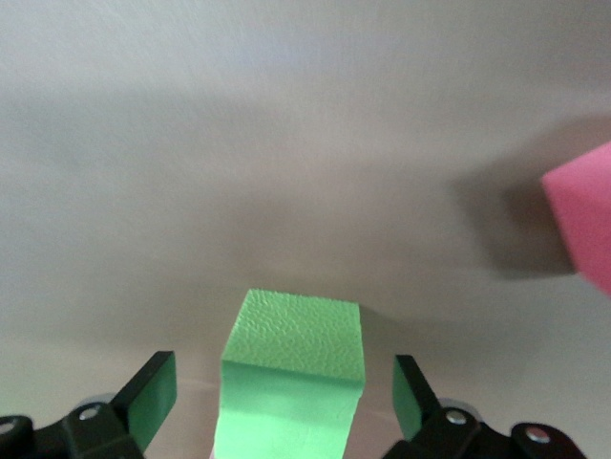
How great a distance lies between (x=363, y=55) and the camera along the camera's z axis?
16.0cm

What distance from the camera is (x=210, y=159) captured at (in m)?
0.181

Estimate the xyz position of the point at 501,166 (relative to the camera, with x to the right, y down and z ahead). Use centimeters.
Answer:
(9.1, -3.1, 17.4)

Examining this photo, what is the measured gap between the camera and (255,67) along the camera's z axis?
164 millimetres

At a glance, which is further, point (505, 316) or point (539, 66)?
point (505, 316)

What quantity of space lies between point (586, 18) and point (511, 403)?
204 millimetres

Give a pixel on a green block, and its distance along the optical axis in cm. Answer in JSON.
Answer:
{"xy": [291, 382], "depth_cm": 15.2}

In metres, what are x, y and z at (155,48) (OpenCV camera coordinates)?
(-0.069, -0.083, 0.164)

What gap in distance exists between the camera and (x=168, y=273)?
205mm

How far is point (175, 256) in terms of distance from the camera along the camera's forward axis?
0.201 m

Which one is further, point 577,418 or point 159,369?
point 577,418

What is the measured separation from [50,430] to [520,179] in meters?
0.205

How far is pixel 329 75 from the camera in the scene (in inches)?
6.44

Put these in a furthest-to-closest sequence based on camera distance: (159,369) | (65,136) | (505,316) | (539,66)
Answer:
(505,316) → (65,136) → (539,66) → (159,369)

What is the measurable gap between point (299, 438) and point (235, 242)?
3.87 inches

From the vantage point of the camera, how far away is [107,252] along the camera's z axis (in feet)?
0.666

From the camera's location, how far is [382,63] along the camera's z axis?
16.1 centimetres

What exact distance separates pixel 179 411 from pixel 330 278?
0.141 meters
